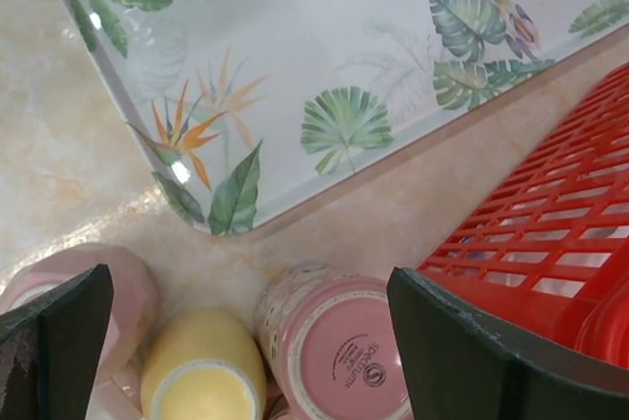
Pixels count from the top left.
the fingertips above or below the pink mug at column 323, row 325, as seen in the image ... Above
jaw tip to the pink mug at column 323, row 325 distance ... 0.118 m
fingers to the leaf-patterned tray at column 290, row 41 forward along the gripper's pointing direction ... 0.256 m
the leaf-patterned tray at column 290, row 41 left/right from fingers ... Right 0.025 m
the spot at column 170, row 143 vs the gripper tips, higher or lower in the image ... Higher
